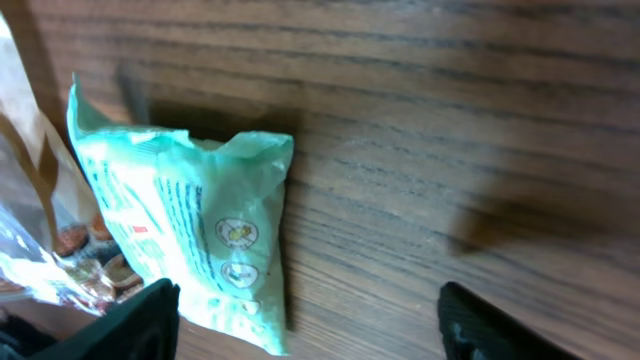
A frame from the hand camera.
The estimated depth of the packet @ (190, 220) from the camera is 9.7 centimeters.
Measured from the camera, the spot at pixel (323, 93) is 9.1 centimeters away.
In the real scene, the spot at pixel (180, 52) and the packet @ (190, 220) are separated by 5.3 centimeters, point to point.
Relative to the camera, the spot at pixel (180, 52) sits at a depth of 10.1 centimeters.
The distance from the spot at pixel (84, 292) to the spot at pixel (114, 219) is 8.0 centimeters.
The camera depth at the spot at pixel (114, 219) is 11.5 centimeters.
